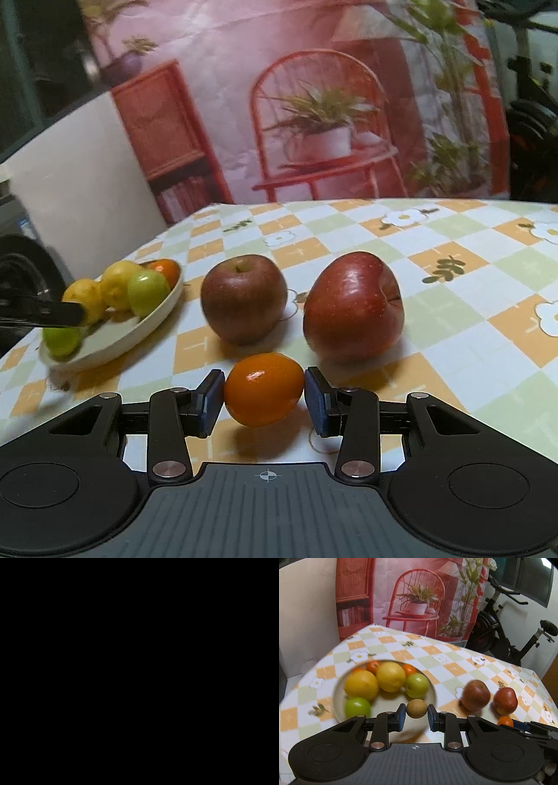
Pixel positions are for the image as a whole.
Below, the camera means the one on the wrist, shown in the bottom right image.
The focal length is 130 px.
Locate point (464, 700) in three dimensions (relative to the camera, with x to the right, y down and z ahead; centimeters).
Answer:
(9.5, 4.8, 24.3)

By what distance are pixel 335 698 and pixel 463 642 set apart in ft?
4.498

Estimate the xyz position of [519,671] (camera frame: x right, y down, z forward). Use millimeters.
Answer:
(464, -22, 450)

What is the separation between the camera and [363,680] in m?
0.200

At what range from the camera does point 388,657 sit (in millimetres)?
360

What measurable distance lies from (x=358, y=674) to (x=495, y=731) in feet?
0.678

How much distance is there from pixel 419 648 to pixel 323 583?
34.76 inches

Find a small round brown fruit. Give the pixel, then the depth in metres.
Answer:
[416, 708], 0.143 metres

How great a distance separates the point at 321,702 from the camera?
210 mm

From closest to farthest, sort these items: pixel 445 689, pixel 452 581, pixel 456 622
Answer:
pixel 445 689, pixel 452 581, pixel 456 622

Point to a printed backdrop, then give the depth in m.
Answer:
[418, 593], 0.738 m

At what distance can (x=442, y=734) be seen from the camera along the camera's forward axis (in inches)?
8.31

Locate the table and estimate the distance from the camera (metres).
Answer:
(435, 662), 0.375 metres

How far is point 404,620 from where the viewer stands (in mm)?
830

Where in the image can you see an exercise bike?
[503, 637]

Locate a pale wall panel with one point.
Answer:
(305, 619)

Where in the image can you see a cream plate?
[338, 690]

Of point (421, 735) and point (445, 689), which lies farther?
point (445, 689)

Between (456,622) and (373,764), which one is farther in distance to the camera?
(456,622)

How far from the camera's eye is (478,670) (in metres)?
0.385

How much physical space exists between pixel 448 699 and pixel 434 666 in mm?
113

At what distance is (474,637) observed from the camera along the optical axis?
1345 millimetres

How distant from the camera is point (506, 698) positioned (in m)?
0.229
